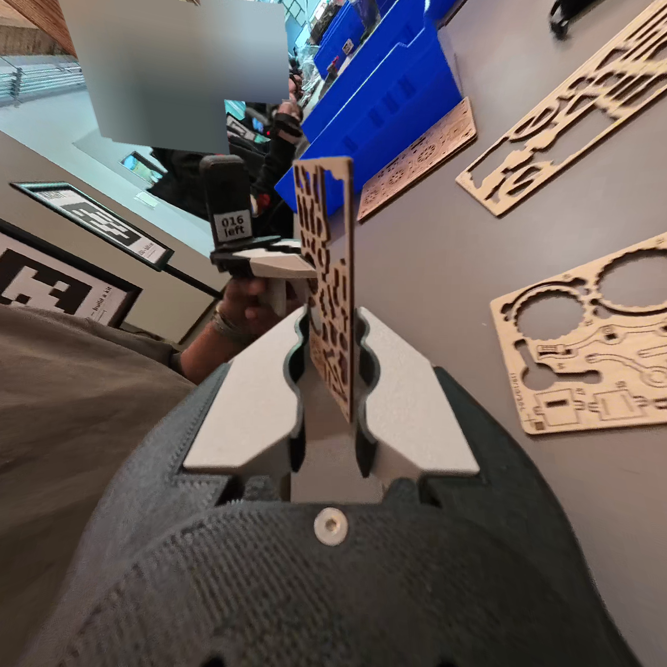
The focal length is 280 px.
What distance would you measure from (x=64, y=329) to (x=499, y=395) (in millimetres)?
430

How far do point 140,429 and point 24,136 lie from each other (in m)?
4.64

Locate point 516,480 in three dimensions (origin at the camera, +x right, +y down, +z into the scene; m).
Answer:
(0.040, 0.032, 0.061)

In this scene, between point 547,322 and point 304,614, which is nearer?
point 304,614

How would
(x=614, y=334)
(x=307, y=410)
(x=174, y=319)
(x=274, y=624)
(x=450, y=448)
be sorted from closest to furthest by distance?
(x=274, y=624) → (x=450, y=448) → (x=614, y=334) → (x=307, y=410) → (x=174, y=319)

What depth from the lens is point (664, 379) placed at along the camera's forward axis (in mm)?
120

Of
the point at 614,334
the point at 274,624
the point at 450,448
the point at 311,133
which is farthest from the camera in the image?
the point at 311,133

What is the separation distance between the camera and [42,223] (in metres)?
3.05

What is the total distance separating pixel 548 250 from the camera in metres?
0.18

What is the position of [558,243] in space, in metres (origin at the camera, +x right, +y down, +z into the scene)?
(0.147, -0.059, 0.183)

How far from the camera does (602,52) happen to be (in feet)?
0.73

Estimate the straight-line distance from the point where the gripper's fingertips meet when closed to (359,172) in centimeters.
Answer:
36.2

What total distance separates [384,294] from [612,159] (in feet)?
0.60

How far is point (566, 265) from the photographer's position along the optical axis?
0.17 metres

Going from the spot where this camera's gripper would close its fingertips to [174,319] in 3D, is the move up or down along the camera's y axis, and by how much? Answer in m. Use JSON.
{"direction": "up", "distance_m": 0.192}

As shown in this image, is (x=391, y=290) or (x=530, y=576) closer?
(x=530, y=576)

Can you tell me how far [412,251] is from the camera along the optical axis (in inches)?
11.37

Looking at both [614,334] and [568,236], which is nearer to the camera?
[614,334]

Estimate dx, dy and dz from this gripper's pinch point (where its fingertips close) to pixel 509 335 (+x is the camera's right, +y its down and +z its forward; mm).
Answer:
(110, 16, 23)

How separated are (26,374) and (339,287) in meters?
0.30

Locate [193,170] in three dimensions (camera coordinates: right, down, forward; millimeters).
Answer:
(-506, -590, 1013)

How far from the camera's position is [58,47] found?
369.5 centimetres

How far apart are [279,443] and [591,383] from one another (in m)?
0.16

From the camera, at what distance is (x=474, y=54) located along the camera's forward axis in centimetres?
38.6

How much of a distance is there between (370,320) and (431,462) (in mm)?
66

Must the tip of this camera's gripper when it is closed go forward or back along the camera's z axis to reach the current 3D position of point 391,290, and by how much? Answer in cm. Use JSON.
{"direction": "forward", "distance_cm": 13.4}

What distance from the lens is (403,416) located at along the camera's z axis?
0.248 ft
